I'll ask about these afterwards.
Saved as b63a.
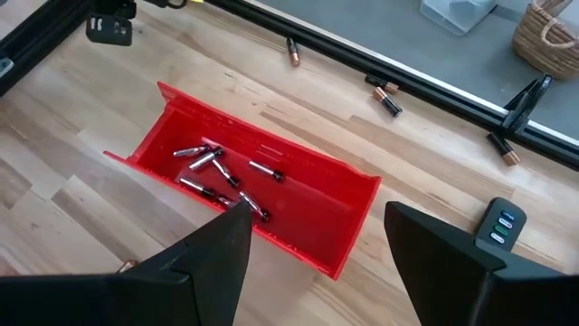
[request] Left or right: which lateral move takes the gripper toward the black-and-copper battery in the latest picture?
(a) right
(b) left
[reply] a
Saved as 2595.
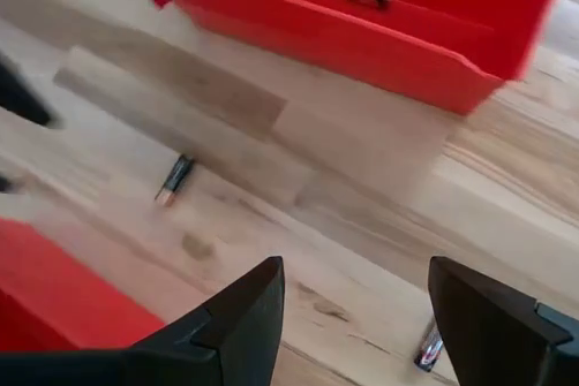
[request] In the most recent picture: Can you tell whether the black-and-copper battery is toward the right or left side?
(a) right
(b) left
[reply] b
